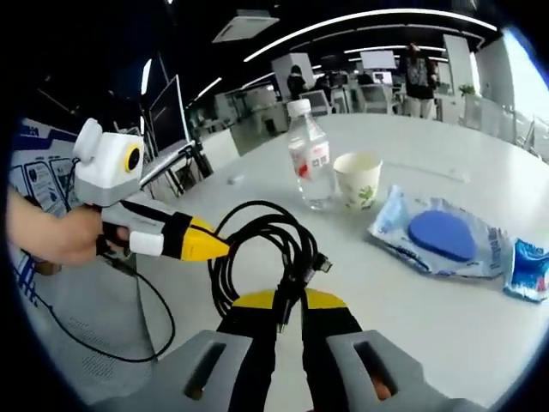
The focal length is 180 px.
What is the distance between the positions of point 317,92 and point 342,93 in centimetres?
86.3

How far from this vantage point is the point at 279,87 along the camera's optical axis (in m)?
4.005

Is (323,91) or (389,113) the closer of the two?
(389,113)

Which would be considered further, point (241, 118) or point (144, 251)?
point (241, 118)

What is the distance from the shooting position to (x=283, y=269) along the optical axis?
22.7cm

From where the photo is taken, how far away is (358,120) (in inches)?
29.09

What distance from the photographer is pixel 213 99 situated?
3.934 meters

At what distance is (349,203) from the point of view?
0.255m

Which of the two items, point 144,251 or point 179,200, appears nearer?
point 144,251

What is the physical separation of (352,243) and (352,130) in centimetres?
56.1

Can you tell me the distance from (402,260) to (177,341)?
1.007 feet

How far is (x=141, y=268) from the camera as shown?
0.302 m

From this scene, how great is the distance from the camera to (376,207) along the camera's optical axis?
0.879ft

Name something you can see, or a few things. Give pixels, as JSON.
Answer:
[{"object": "small blue wrapper", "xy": [530, 268]}]

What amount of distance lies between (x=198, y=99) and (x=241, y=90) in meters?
1.196

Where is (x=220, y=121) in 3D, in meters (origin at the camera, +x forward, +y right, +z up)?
(4.296, -1.793, 2.398)

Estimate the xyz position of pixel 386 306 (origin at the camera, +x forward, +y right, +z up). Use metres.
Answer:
(0.147, 0.104, -0.101)

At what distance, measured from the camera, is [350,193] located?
0.785 feet
